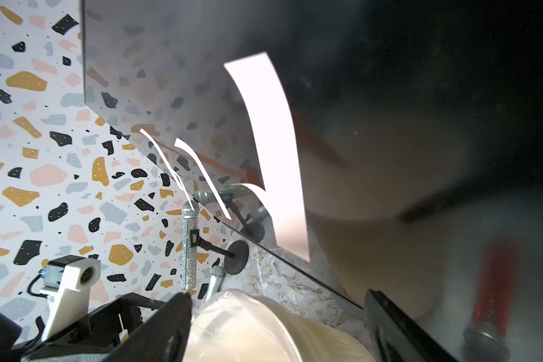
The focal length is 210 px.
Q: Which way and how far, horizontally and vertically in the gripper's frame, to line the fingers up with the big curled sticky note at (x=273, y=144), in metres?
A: left by 0.004, then up by 0.061
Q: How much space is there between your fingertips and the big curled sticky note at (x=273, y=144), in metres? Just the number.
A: 0.067
